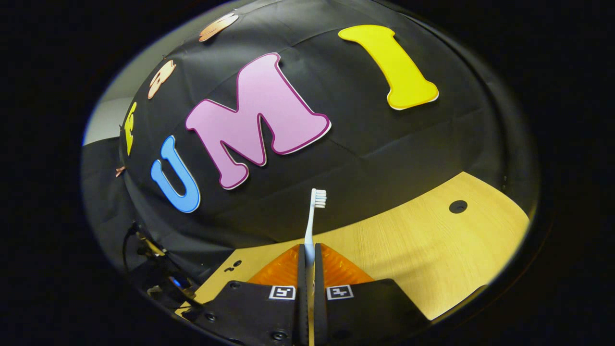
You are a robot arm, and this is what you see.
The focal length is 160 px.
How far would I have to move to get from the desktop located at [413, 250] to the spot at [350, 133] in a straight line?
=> approx. 0.329 m
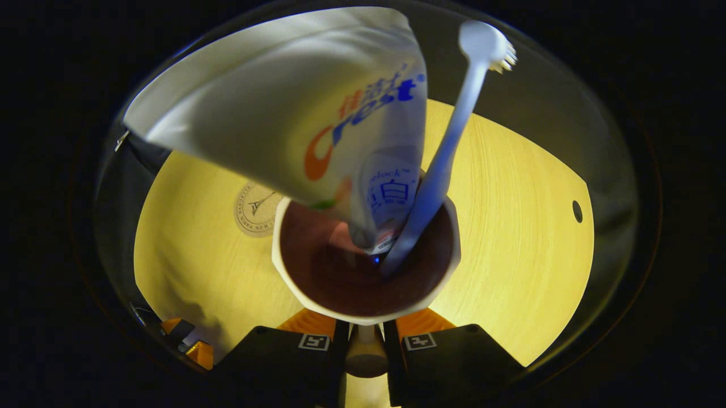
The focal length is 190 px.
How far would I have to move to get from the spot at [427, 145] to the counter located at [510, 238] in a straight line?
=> approx. 0.180 m
